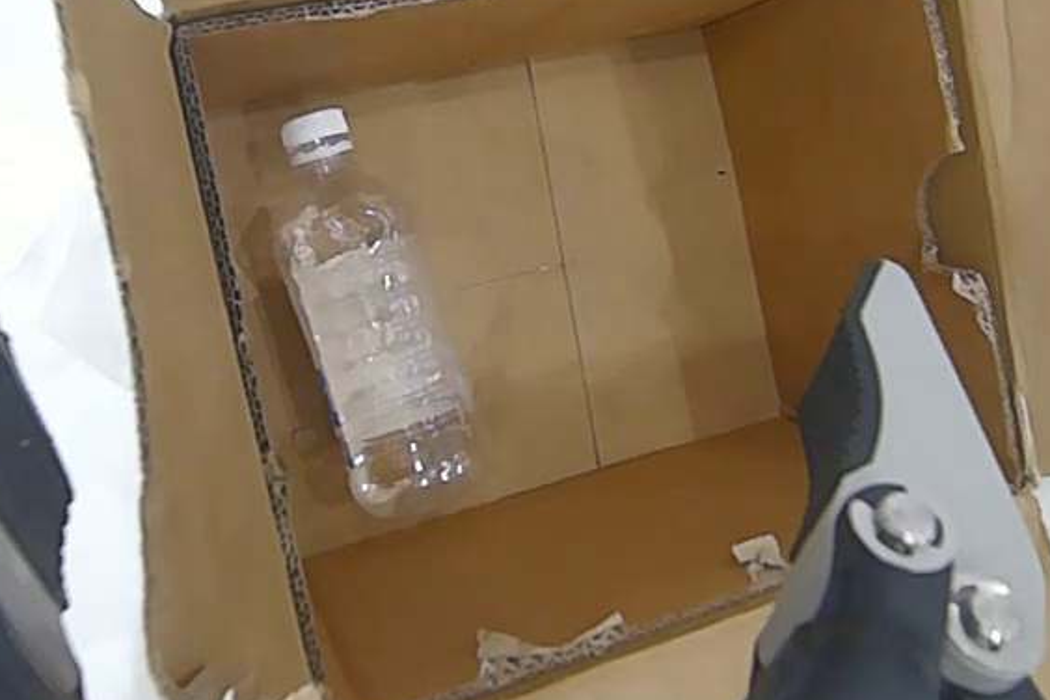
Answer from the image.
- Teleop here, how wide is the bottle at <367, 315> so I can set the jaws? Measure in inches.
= 2.4
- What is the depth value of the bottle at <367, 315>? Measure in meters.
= 0.401
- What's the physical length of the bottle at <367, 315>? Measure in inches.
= 7.5
